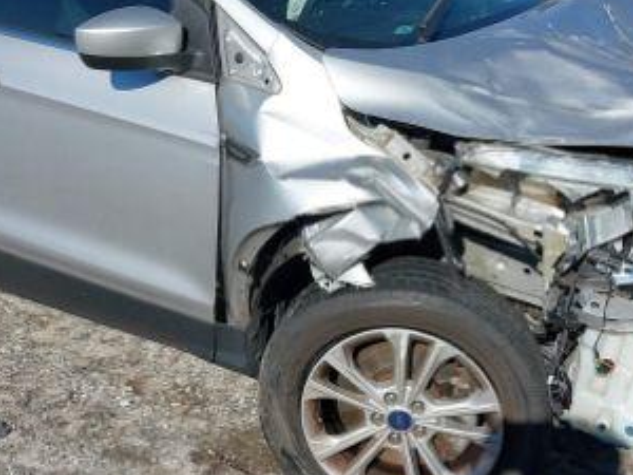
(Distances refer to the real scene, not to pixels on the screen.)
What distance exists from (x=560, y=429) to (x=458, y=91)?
4.36 feet

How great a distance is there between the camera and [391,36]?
3.41 m

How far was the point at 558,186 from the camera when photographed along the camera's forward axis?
3.02 m

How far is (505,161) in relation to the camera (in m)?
3.02

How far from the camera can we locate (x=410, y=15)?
3584 mm

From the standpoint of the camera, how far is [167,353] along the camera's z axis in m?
4.34

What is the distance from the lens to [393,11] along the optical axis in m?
3.60

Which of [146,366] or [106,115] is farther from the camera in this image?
[146,366]

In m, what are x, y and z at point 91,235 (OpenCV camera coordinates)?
(-0.72, -0.01, 3.60)

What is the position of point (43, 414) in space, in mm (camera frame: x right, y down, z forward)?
(-946, 612, 3897)

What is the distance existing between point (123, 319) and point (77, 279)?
21 centimetres

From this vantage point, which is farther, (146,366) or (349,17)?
(146,366)

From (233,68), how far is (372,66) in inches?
16.0

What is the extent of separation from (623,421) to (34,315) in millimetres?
2557

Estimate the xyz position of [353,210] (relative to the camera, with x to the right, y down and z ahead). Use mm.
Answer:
(101, -76, 3108)

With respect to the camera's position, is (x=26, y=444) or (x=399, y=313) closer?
(x=399, y=313)

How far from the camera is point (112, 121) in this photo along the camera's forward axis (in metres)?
3.41

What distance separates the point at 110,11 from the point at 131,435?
1.41 m

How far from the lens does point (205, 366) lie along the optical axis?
4239mm

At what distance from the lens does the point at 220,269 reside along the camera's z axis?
11.1ft

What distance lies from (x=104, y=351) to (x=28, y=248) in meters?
0.74
